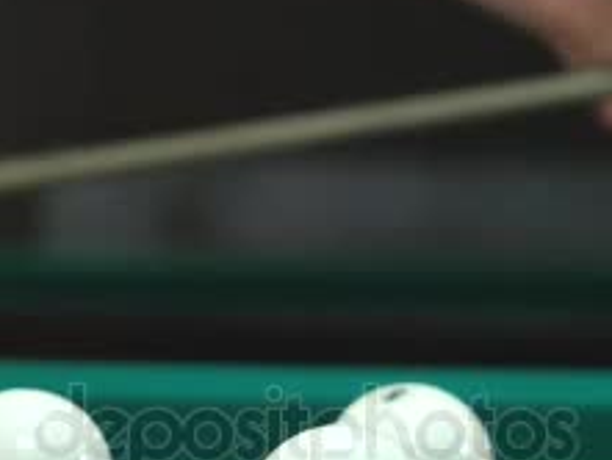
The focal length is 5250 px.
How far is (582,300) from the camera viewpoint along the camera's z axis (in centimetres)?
1398

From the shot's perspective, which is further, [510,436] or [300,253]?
[300,253]

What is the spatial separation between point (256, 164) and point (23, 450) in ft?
44.3

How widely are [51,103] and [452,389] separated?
11.5 metres

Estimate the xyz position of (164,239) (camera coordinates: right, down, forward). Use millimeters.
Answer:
(-504, 35, 18741)

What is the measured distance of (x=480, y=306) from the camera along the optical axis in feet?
46.0

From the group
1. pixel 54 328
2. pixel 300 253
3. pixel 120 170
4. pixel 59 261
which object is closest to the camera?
pixel 120 170

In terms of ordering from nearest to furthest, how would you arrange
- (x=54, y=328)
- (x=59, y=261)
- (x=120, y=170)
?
(x=120, y=170)
(x=54, y=328)
(x=59, y=261)

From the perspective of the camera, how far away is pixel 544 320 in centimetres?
1320

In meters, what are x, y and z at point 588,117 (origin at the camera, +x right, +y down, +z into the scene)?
(0.99, -0.39, 18.41)

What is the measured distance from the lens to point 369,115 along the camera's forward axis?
260 inches

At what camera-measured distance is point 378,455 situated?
458 centimetres

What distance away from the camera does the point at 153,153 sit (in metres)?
6.56

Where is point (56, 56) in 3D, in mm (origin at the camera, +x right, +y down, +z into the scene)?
(-879, -610, 18520)

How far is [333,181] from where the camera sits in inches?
738

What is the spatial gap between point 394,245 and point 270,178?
19.9 inches

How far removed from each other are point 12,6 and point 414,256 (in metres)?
1.68

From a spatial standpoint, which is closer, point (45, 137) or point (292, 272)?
point (292, 272)

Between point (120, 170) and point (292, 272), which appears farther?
point (292, 272)

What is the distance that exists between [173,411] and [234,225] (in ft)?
39.3

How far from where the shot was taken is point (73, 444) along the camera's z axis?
5205mm

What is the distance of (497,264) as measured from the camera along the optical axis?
682 inches

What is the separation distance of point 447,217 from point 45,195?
4.71 ft
